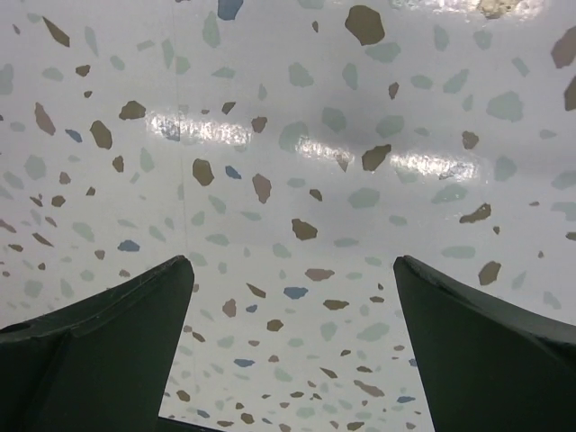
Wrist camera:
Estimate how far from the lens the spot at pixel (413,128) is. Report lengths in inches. Approx. 7.9 in
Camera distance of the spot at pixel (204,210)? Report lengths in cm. Approx. 24.9 cm
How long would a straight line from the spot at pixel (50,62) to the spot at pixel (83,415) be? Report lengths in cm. Approx. 22.1 cm
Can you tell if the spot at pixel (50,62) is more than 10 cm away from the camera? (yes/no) Yes
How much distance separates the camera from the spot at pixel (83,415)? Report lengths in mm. Approx. 76 mm
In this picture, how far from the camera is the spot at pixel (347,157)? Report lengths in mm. Approx. 214 mm
